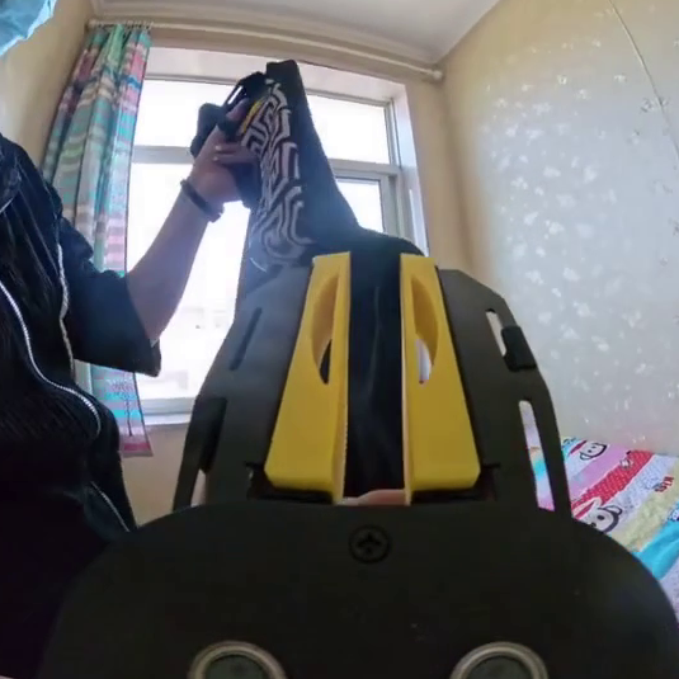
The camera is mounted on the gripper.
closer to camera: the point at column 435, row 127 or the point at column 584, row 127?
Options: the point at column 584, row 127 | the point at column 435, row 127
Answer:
the point at column 584, row 127
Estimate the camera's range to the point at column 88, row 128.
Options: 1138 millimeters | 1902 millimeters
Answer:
1138 millimeters
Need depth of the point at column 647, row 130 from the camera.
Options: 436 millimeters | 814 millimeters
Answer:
814 millimeters
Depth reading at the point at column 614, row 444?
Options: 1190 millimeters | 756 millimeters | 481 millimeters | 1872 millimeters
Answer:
1190 millimeters
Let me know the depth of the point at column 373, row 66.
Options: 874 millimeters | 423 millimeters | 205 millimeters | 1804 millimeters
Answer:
1804 millimeters
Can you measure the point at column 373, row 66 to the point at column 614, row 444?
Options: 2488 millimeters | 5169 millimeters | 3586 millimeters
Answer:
2488 millimeters
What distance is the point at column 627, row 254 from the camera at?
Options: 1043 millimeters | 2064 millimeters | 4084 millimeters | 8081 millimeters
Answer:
1043 millimeters
